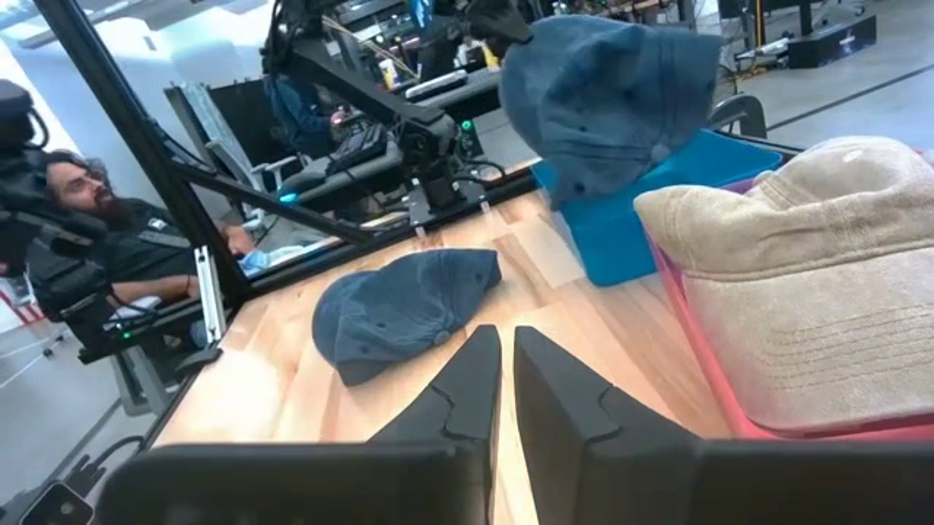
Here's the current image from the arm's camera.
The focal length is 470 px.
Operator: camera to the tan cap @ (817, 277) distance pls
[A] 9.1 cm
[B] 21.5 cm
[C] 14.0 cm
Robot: [B] 21.5 cm
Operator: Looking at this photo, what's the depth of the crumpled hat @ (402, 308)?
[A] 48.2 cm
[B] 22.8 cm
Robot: [A] 48.2 cm
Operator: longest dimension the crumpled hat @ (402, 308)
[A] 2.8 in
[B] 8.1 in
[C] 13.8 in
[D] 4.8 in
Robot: [B] 8.1 in
